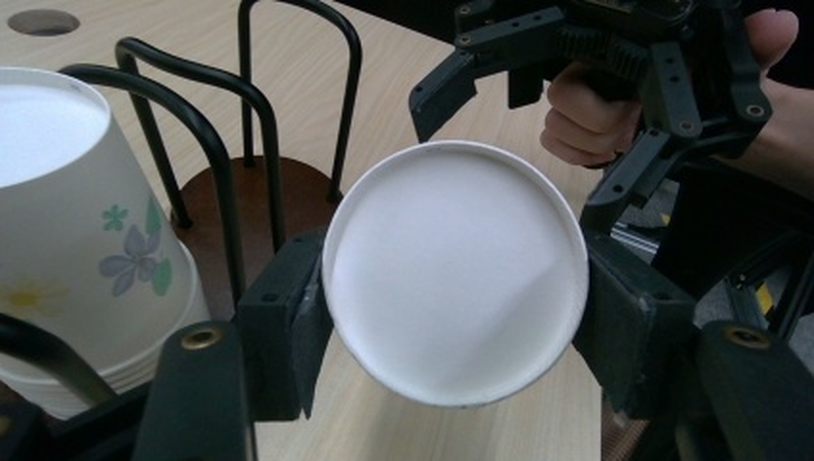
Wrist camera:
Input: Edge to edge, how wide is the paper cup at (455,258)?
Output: 51 millimetres
